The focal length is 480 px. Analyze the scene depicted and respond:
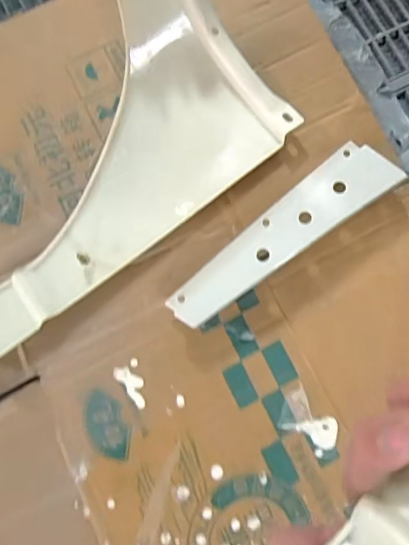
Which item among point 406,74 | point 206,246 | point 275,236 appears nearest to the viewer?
point 275,236

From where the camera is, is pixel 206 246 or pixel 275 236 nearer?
pixel 275 236

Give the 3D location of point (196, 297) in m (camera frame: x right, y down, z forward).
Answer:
(-0.006, 0.021, 0.442)

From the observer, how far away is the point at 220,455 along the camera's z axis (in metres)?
0.46

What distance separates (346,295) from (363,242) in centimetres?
5.4

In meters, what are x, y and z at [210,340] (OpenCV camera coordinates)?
(0.008, 0.063, 0.472)

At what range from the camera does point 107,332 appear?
48.1 cm

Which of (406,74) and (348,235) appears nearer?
(348,235)

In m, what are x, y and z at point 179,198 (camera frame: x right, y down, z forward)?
(-0.024, -0.075, 0.479)

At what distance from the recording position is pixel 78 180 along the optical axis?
488mm

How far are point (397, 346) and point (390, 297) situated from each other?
4.7cm

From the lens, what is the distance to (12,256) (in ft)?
1.61

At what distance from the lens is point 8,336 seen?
46.4 cm

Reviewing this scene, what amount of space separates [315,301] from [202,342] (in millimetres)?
116

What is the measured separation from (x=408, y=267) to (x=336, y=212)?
0.10m

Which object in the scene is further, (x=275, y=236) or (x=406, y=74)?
(x=406, y=74)

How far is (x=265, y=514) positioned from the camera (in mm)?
455

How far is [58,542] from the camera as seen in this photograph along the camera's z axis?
0.47 meters

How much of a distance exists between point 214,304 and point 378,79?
291 mm

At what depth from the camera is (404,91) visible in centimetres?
106.2

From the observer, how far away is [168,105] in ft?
1.55

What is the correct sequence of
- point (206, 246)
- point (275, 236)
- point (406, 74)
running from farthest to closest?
point (406, 74), point (206, 246), point (275, 236)
